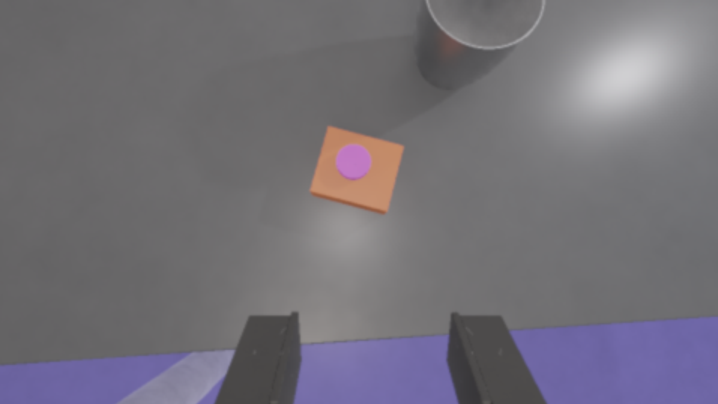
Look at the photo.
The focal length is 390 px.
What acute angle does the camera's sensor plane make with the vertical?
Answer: 82°
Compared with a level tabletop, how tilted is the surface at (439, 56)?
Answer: 87°
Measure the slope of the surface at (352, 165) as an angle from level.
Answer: 0°
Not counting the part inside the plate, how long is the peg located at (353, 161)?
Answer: 1.0 centimeters
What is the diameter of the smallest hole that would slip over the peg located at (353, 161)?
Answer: 3.2 centimeters
